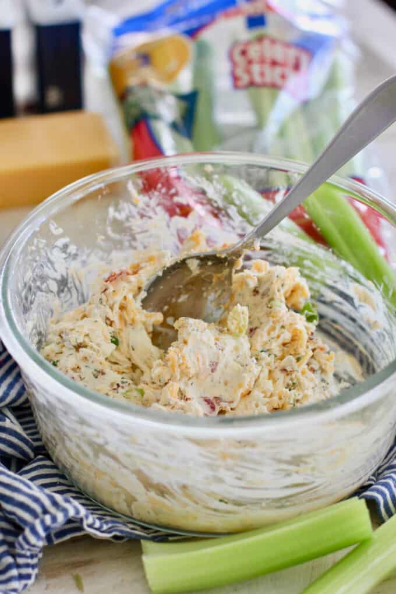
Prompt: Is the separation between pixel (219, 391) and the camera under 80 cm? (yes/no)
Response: Yes

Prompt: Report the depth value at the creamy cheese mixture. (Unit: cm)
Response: 51.5 cm

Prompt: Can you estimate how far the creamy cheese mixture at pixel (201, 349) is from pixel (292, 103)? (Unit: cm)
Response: 29.1 cm

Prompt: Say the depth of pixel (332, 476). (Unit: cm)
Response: 49.8 cm

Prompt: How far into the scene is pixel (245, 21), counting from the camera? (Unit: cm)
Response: 76.8 cm

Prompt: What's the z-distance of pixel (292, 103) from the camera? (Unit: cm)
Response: 75.5 cm

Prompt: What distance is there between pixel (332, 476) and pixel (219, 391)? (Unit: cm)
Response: 6.3 cm

